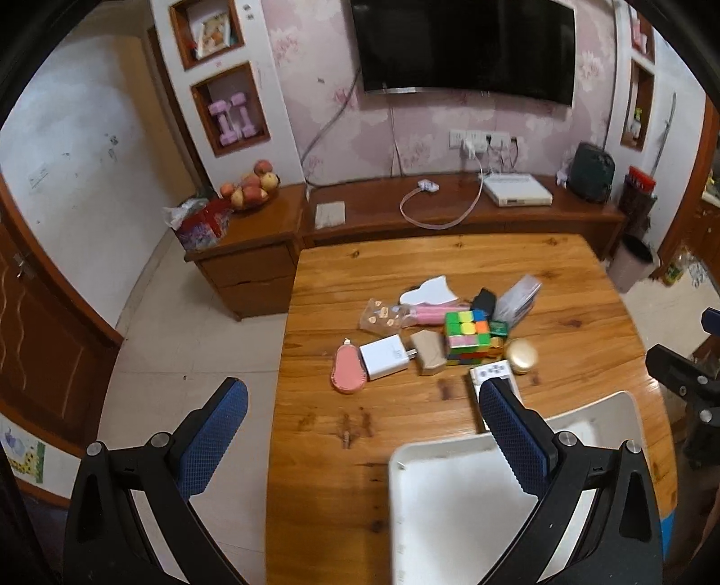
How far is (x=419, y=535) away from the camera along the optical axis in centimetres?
22.6

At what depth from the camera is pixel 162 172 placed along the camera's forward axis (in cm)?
178.6

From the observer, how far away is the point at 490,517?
0.22 m

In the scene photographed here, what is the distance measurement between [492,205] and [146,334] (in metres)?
2.02

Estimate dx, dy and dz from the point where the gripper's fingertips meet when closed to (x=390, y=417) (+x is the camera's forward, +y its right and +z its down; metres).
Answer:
(0.197, 0.038, 0.113)

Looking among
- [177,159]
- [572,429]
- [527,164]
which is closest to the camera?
[572,429]

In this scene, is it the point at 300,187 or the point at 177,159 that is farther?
the point at 177,159

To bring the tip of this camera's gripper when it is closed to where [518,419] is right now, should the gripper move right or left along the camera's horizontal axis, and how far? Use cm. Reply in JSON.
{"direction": "right", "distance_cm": 5.4}

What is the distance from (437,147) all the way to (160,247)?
2.14 m

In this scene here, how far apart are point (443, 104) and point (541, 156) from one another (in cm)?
65.7

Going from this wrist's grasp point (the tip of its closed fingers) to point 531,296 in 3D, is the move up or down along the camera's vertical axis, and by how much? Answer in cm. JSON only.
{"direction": "up", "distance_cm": 4.1}

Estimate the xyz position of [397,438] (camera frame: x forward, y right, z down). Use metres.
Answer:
(0.309, 0.045, 0.170)

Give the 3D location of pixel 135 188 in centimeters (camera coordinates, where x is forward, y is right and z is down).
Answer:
(148.6, -176.4, -87.6)

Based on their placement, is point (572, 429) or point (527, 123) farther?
point (527, 123)

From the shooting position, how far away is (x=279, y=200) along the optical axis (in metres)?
1.06

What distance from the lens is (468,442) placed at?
0.26m

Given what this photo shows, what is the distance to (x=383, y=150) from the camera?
46.08 inches

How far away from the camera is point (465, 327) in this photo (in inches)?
13.11

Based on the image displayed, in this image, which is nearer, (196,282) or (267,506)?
(267,506)

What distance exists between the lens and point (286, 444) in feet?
1.04

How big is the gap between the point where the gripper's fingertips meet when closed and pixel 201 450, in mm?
81

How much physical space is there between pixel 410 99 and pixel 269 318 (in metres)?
1.22

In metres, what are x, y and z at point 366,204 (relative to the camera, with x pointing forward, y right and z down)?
(1.149, 0.026, -0.419)

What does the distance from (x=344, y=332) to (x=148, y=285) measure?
79.09 inches

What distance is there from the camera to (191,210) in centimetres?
81.9

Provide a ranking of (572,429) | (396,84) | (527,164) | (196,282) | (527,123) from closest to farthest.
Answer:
1. (572,429)
2. (396,84)
3. (527,123)
4. (527,164)
5. (196,282)

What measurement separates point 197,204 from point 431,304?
901mm
